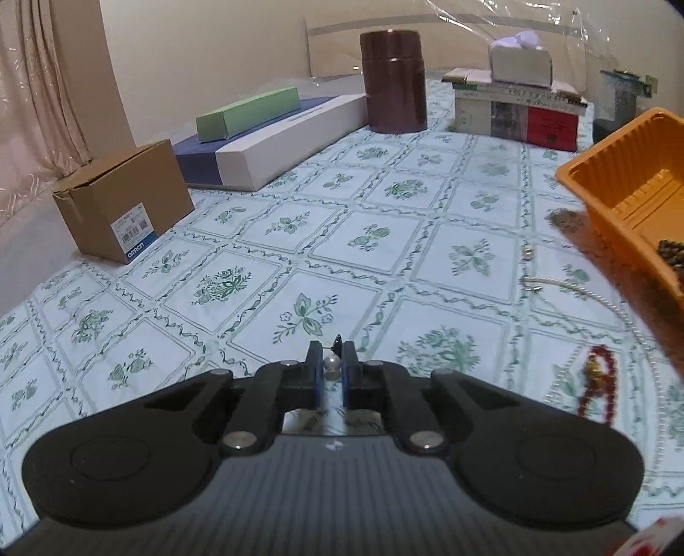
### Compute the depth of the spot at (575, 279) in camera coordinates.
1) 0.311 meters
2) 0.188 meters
2)

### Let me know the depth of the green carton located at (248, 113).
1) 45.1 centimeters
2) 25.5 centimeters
1)

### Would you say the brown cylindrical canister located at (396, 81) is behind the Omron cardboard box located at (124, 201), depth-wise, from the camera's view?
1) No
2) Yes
2)

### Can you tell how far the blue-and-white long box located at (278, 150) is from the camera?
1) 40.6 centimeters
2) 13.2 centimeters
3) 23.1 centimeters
1)

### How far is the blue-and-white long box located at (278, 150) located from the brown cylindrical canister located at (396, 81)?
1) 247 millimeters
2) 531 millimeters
1)

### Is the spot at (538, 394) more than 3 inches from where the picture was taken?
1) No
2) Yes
2)

